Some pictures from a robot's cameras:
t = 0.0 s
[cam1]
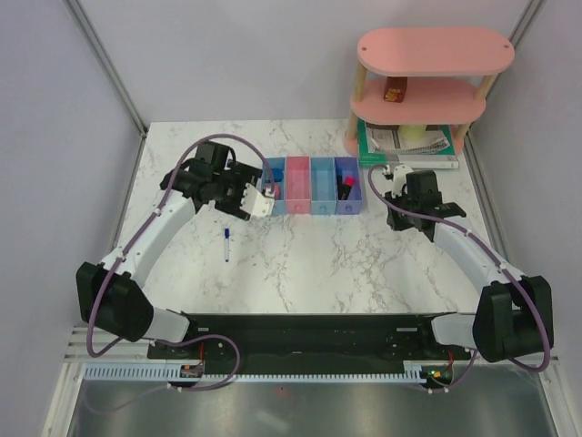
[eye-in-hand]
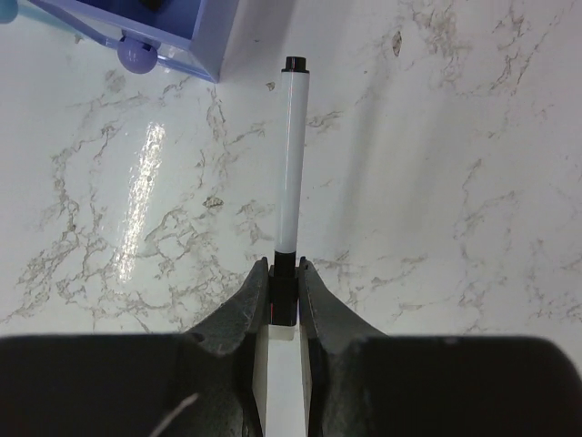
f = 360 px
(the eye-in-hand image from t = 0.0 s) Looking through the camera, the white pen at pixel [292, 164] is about 123 mm away.
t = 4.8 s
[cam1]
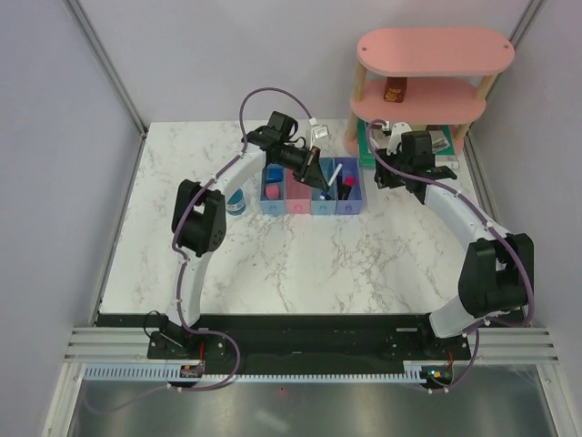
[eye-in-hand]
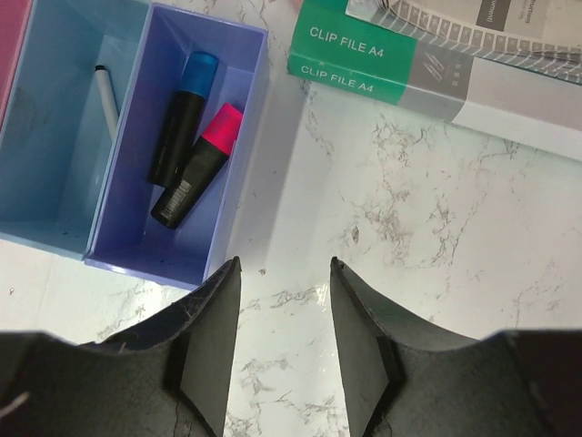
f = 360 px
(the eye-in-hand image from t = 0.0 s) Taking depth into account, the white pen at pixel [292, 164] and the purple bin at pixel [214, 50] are 102 mm apart.
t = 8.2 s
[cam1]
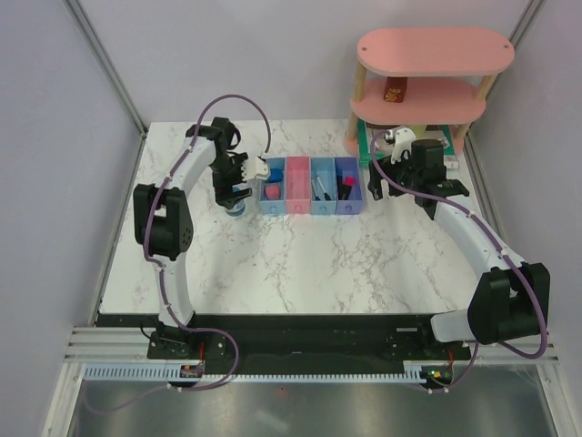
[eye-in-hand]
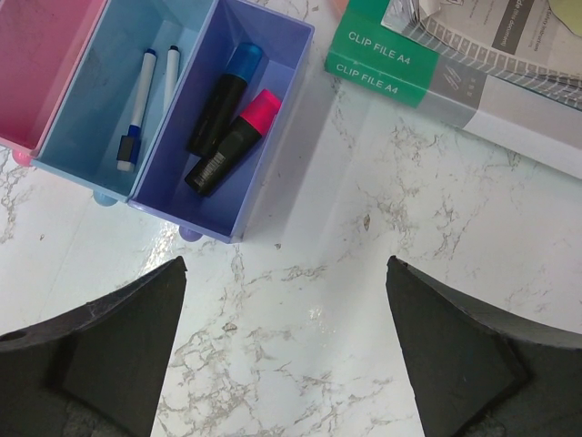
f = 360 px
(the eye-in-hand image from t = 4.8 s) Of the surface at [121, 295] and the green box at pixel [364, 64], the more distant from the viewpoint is the surface at [121, 295].
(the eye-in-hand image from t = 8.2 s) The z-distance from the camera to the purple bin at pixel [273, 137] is 263 mm.
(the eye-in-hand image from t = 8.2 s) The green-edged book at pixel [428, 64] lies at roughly 279 mm from the camera.
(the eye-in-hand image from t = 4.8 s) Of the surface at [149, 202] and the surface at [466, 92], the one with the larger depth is the surface at [149, 202].
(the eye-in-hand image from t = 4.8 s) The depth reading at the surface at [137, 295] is 293 mm.
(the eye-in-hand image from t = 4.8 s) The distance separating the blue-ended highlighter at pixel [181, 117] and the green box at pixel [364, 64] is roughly 137 mm.
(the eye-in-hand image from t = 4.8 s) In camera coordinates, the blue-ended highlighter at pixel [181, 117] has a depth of 265 mm.
